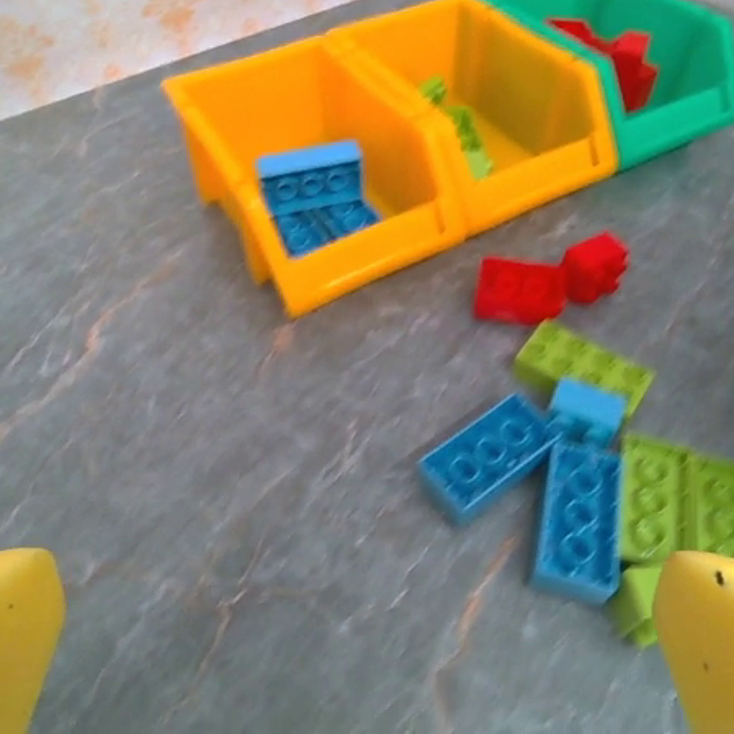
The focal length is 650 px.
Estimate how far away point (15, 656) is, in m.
0.083
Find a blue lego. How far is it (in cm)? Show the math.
Position in the image: (576, 563)
Opposite edges: (572, 597), (594, 449)
Apparent size = sqrt((594 - 572)^2 + (597 - 449)^2) = 150 px
Real size ≈ 6.7 cm
Distance = focal length * real size / apparent size = 650 * 6.7 / 150 = 29.0 cm
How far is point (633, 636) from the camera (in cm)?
26.1
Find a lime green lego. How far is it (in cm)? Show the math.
Position in the image: (554, 353)
Opposite edges: (526, 345), (640, 402)
Apparent size = sqrt((640 - 526)^2 + (402 - 345)^2) = 127 px
Real size ≈ 6.3 cm
Distance = focal length * real size / apparent size = 650 * 6.3 / 127 = 32.2 cm
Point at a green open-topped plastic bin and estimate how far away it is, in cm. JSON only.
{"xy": [695, 100], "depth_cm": 43.9}
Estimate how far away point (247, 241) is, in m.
0.369
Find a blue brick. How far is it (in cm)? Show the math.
Position in the image: (499, 448)
Opposite edges: (435, 497), (544, 418)
Apparent size = sqrt((544 - 435)^2 + (497 - 418)^2) = 135 px
Real size ≈ 6.7 cm
Distance = focal length * real size / apparent size = 650 * 6.7 / 135 = 32.3 cm
